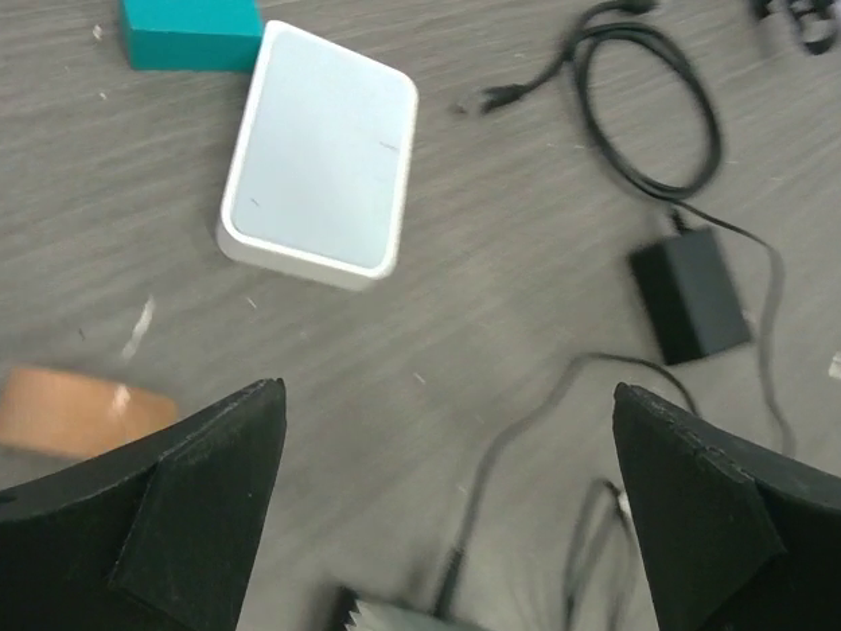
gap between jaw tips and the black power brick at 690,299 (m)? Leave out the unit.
0.212
